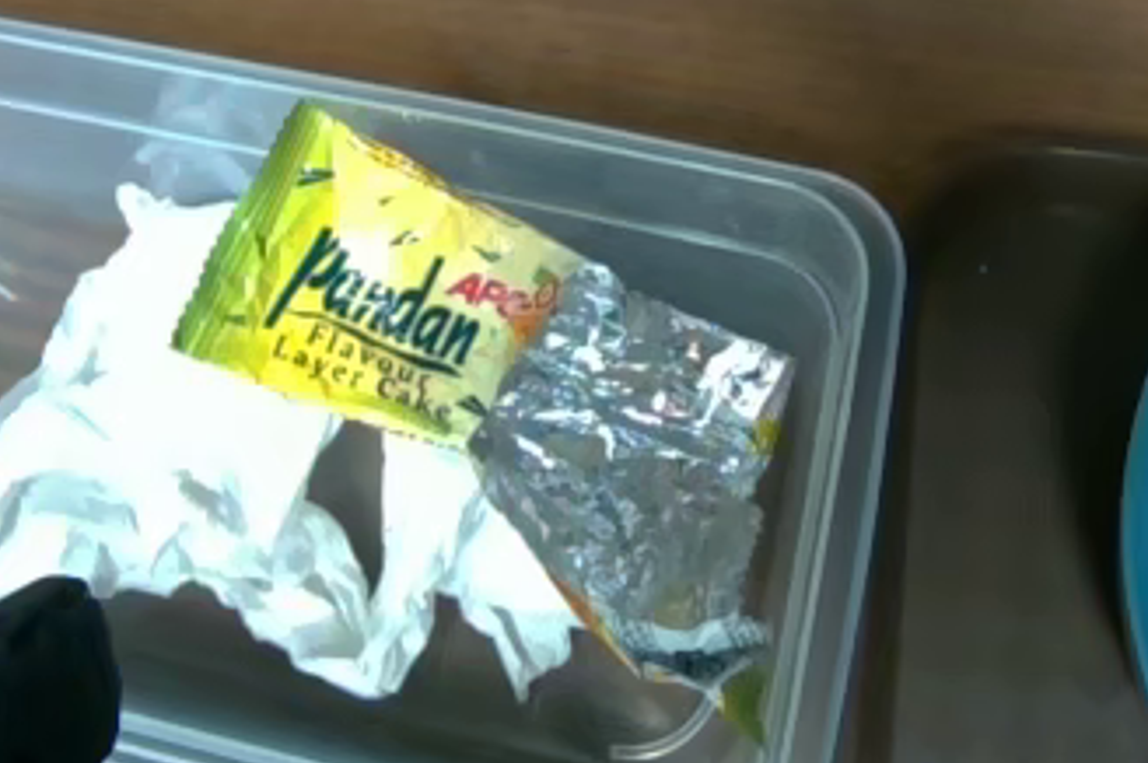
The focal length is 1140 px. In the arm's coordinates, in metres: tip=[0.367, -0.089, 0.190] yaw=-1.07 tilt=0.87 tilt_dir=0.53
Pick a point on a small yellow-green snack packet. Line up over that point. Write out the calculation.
Small yellow-green snack packet: pixel (372, 299)
Going straight down, the gripper lands at: (651, 687)
Offset right in the image: about -0.060 m
Offset up in the image: about 0.076 m
Image right, in the arm's axes = (cos(yaw), sin(yaw)) = (cos(-1.07), sin(-1.07)) = (0.480, -0.877)
Image up, in the arm's axes = (-sin(yaw), cos(yaw)) = (0.877, 0.480)
Move = offset right * image right + offset up * image up = -0.060 * (0.480, -0.877) + 0.076 * (0.877, 0.480) = (0.038, 0.089) m
Goal = tip + move = (0.367, -0.089) + (0.038, 0.089) = (0.405, 0.000) m
Distance to move = sqrt(0.038^2 + 0.089^2) = 0.097 m
Lined up before the move (within 0.02 m)? 0.097 >= 0.02, so no
